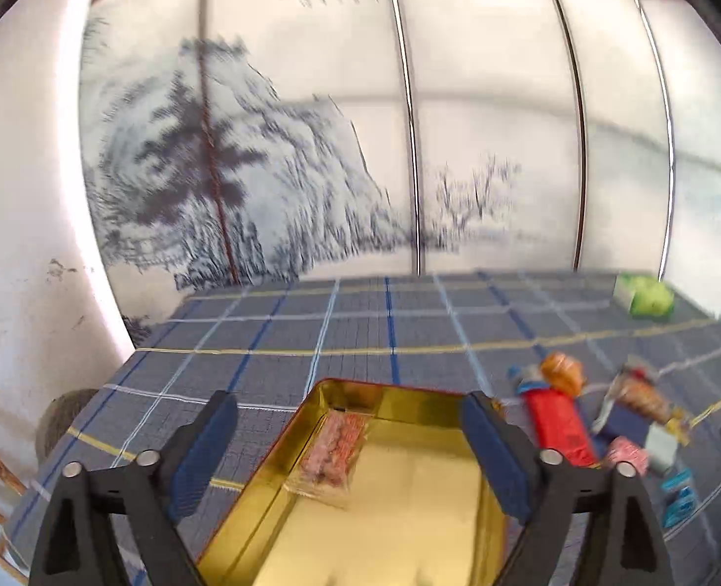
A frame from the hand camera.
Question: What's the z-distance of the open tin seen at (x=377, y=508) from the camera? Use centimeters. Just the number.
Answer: 20.3

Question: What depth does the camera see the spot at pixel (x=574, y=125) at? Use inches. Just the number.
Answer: 23.3

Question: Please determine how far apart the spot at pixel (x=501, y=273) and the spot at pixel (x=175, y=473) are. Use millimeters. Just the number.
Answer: 707

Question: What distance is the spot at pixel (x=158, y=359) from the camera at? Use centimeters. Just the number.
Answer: 41.9

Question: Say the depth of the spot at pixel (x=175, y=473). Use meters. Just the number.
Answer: 0.057

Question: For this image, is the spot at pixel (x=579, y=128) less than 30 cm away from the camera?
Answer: no

